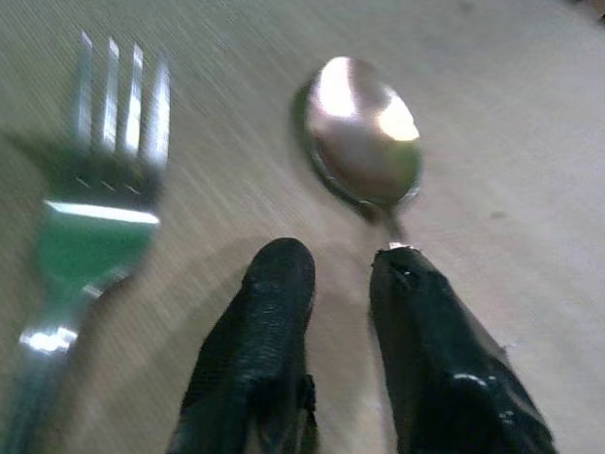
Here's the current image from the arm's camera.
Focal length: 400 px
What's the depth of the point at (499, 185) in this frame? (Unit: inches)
approximately 6.2 in
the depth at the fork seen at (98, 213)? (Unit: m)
approximately 0.104 m
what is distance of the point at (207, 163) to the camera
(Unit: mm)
approximately 124 mm
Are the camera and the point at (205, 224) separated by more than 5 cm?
yes
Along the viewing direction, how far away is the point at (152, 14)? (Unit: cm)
approximately 15.3 cm
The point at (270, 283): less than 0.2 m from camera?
yes
